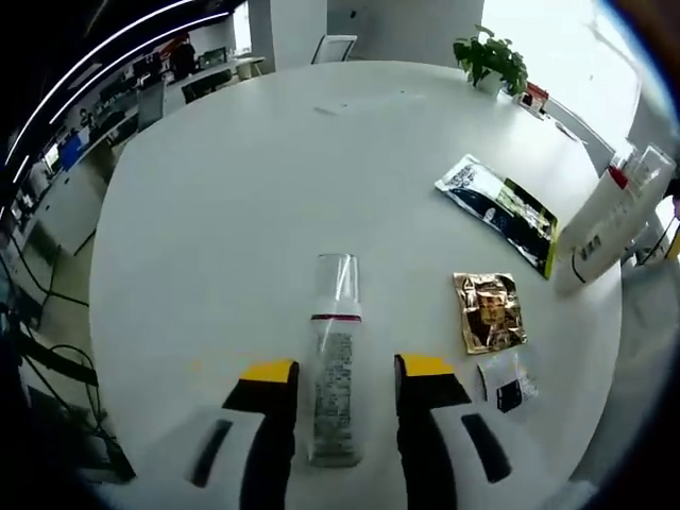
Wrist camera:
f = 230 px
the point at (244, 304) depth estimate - 6 inches.
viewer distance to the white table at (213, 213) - 8 inches.
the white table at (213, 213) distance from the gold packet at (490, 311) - 10 inches.
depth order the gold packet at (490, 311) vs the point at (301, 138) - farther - The point at (301, 138).
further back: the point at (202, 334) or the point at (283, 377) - The point at (202, 334).
